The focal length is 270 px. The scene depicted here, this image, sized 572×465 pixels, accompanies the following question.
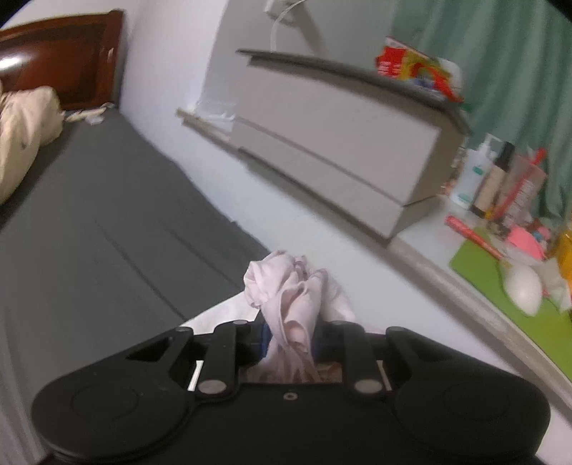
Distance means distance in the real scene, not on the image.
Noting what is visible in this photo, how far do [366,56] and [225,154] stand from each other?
0.653m

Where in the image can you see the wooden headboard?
[64,54]

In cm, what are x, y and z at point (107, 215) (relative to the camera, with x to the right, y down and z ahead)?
(-32.8, -5.3, 38.5)

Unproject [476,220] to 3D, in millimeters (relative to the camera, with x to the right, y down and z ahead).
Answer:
(384, -53, 463)

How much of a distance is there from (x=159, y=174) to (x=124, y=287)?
1.138 feet

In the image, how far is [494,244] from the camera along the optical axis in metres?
0.378

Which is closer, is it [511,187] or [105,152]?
[511,187]

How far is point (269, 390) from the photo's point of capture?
0.061 m

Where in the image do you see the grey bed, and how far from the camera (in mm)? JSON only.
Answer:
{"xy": [107, 222], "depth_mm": 373}

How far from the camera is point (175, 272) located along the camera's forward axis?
330 mm

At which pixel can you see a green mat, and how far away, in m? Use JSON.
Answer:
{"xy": [508, 308], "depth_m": 0.208}

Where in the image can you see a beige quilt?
(21, 136)

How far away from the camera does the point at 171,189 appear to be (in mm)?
494

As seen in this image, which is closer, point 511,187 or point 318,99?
point 318,99

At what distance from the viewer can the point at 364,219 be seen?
0.271m

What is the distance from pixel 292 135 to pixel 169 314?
256 mm

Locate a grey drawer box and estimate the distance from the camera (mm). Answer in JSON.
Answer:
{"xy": [340, 143], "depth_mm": 262}

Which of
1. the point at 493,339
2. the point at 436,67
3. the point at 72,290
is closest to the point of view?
the point at 493,339

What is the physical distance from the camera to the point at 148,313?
273 millimetres

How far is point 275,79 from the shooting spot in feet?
0.974

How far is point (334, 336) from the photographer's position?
0.316 ft

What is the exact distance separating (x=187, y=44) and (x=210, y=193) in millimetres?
446
